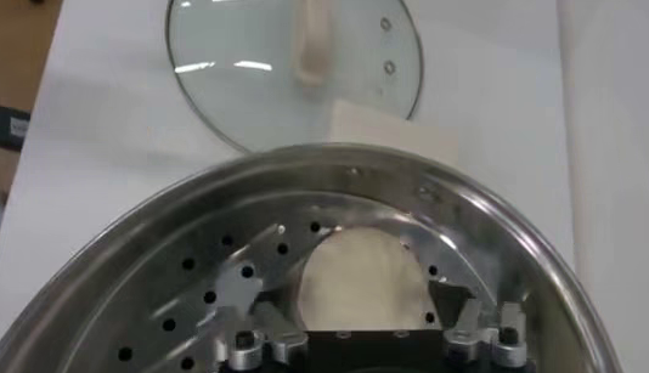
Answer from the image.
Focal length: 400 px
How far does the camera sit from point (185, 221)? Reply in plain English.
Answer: About 0.240 m from the camera.
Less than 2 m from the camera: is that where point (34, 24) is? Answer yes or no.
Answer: Yes
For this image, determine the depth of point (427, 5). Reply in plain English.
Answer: Close to 0.510 m.
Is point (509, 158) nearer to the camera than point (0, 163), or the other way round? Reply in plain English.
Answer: Closer: point (509, 158)
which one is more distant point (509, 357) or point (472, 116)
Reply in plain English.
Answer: Point (472, 116) sits farther back.
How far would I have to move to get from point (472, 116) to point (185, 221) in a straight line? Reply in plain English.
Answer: Straight line: 0.372 m.
